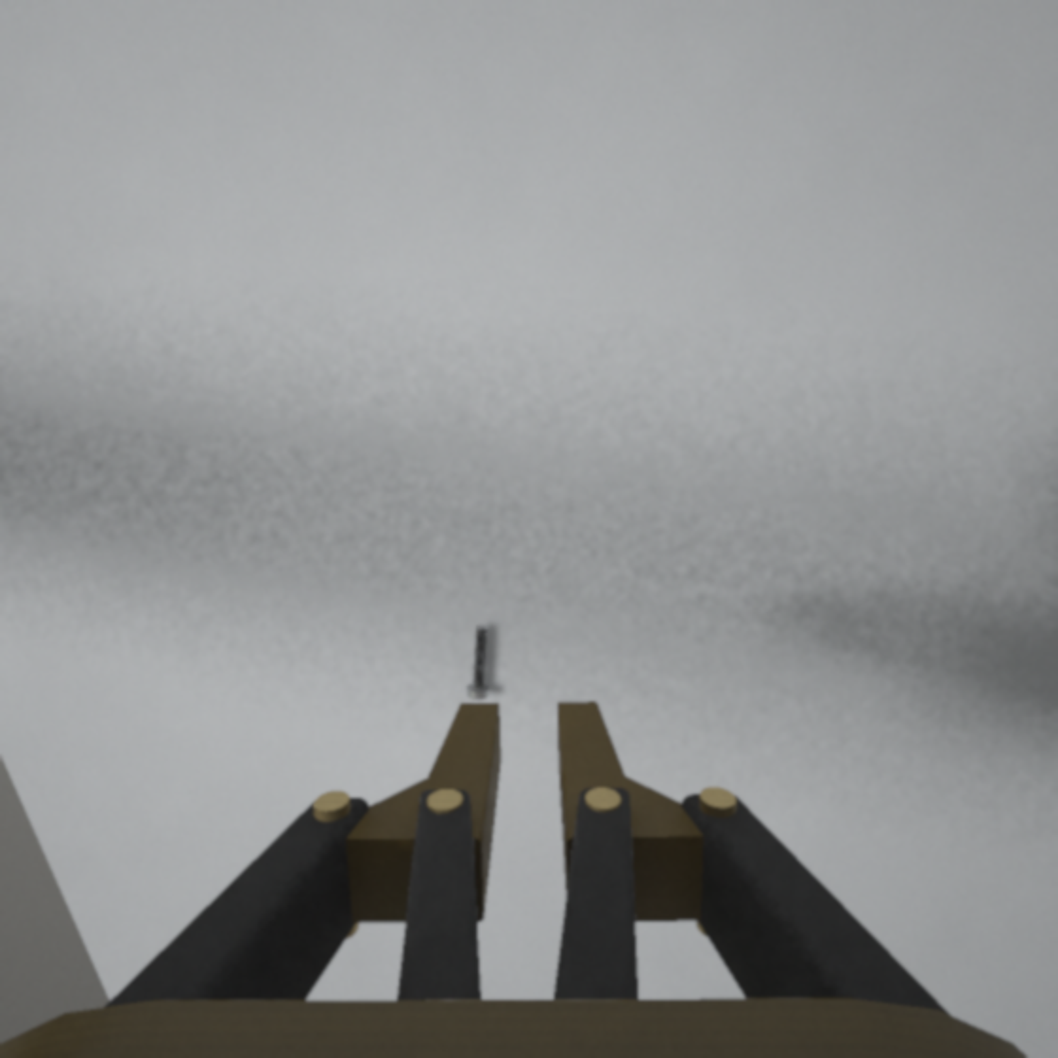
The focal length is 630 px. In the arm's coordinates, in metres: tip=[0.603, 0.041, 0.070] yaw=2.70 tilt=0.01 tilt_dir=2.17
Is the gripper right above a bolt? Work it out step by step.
Bolt: pixel (478, 671)
Spot straight below the gripper: (530, 589)
Error right in the image ≈ -0.018 m
Error up in the image ≈ -0.027 m
Image right, in the arm's axes = (cos(yaw), sin(yaw)) = (cos(2.70), sin(2.70)) = (-0.904, 0.427)
Image up, in the arm's axes = (-sin(yaw), cos(yaw)) = (-0.427, -0.904)
Move = error right × image right + error up × image up = -0.018 × (-0.904, 0.427) + (-0.027) × (-0.427, -0.904) = (0.028, 0.017) m
Target = tip + move = (0.603, 0.041) + (0.028, 0.017) = (0.631, 0.058) m
Distance to move = √(0.028² + 0.017²) = 0.033 m
Lined up (within 0.02 m)? 0.033 ≥ 0.02, so no
